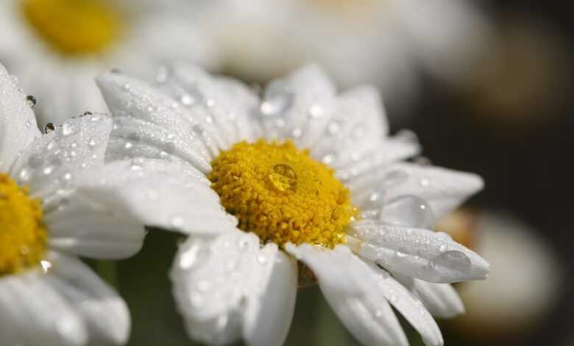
From one end to the other, the yellow disc floret located at (282, 193) is roughly 12 mm.
The straight-line distance between the water droplet located at (408, 212) and the yellow disc floret located at (282, 193) is 12 mm.
